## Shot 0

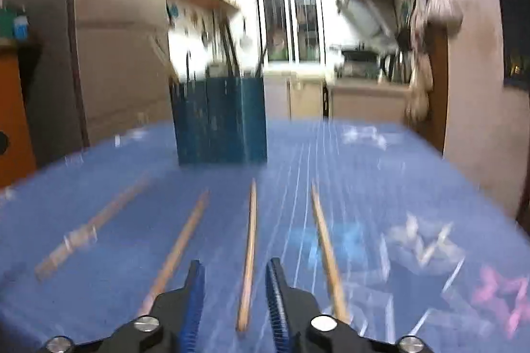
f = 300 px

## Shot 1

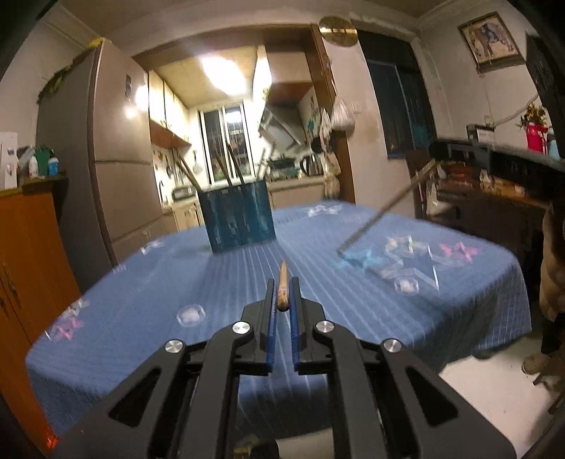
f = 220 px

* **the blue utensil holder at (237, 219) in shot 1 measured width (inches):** 5.7
